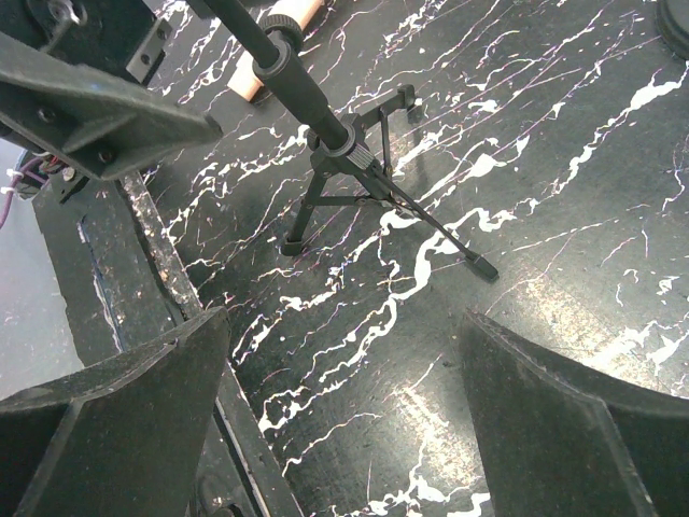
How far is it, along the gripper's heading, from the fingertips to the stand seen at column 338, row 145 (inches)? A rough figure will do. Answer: 5
